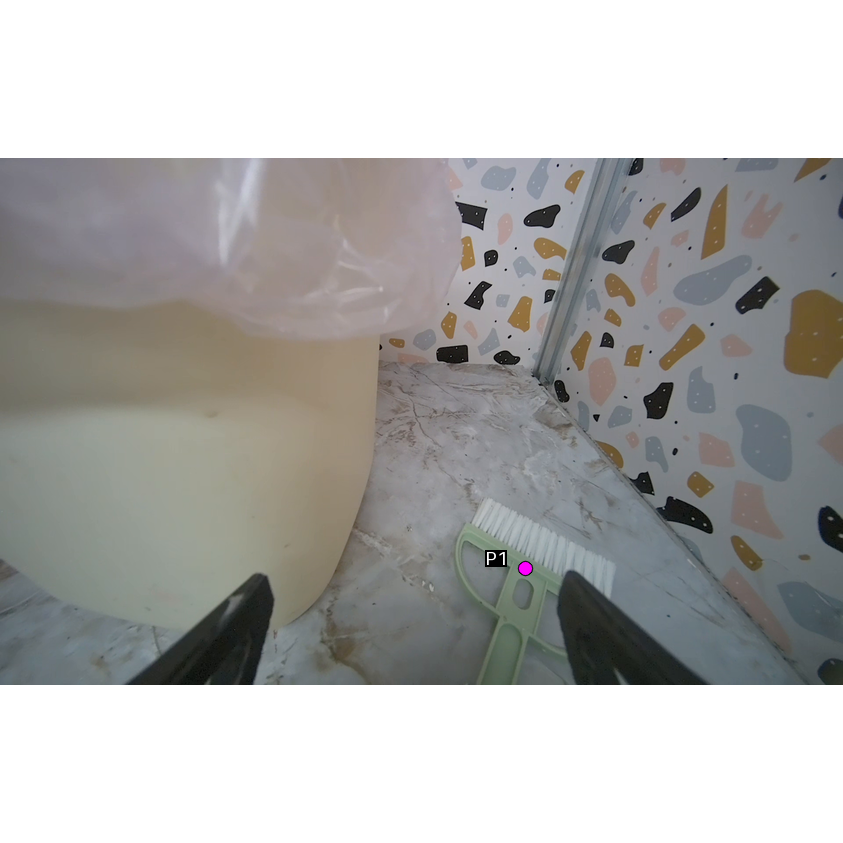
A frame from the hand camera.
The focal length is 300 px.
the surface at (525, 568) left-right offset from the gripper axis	Right by 0.082 m.
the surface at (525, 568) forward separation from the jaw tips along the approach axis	0.084 m.
